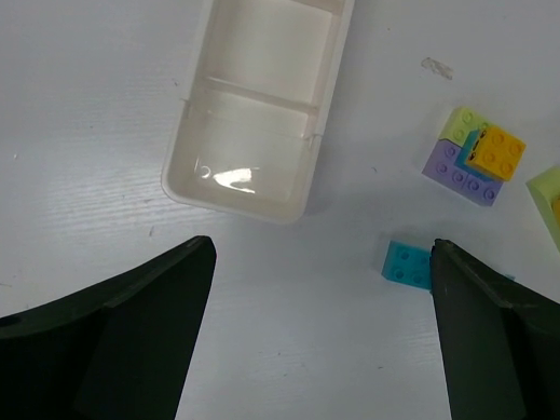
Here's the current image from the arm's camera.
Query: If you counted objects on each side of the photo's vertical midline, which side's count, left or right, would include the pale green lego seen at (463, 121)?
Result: right
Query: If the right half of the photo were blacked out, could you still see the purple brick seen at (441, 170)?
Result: no
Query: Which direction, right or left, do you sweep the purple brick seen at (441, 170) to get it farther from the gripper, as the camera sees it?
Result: right
